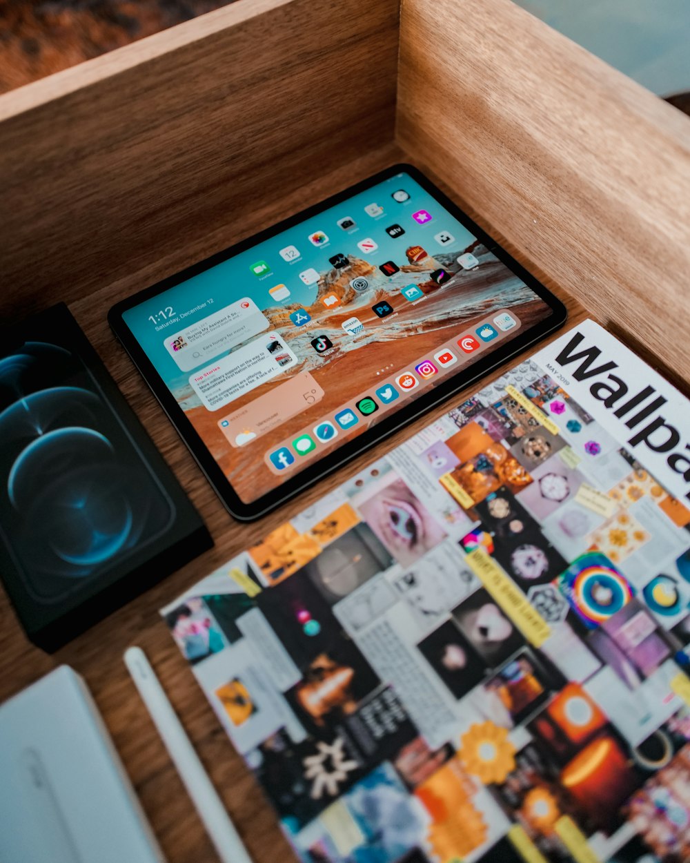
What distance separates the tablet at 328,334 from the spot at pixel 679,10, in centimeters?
Approximately 32.2 cm
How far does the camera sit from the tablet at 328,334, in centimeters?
Approximately 54.7 cm
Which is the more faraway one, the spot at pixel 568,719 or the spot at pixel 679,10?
The spot at pixel 679,10
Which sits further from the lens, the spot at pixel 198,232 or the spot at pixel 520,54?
The spot at pixel 198,232
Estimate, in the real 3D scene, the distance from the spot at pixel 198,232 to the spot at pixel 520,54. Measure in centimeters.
Approximately 24.1 cm
